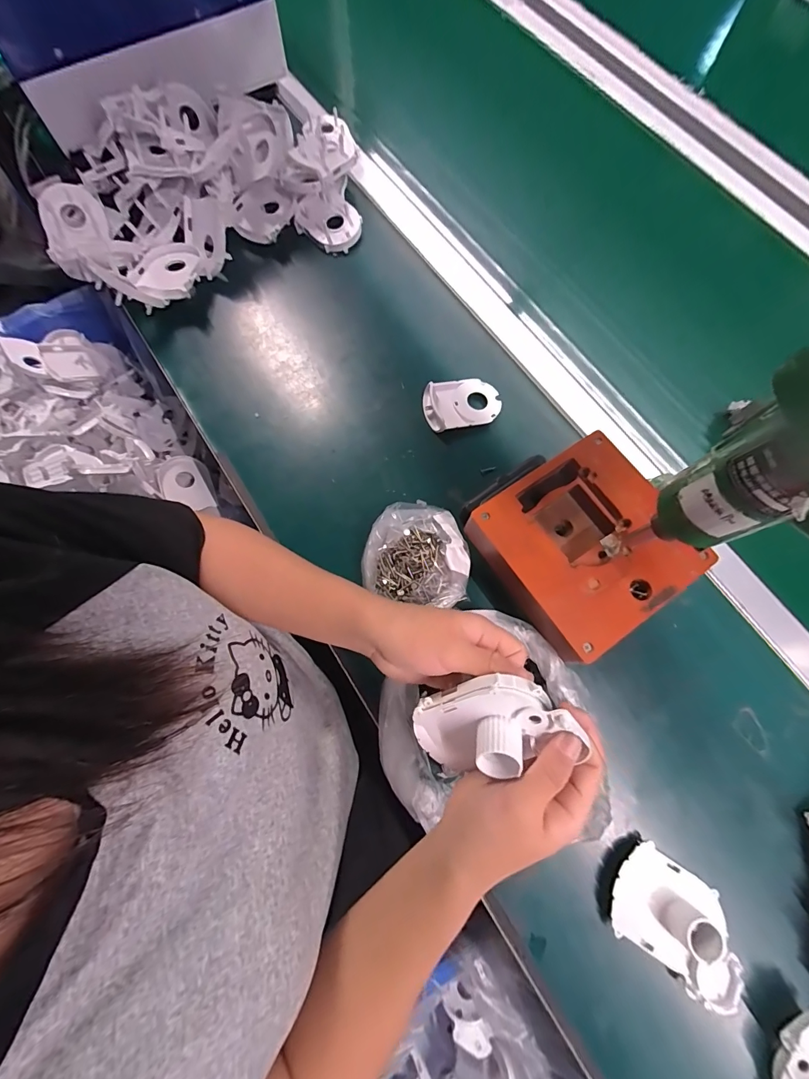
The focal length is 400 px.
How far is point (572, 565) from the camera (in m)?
0.334
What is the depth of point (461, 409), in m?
0.444
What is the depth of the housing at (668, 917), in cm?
31.1
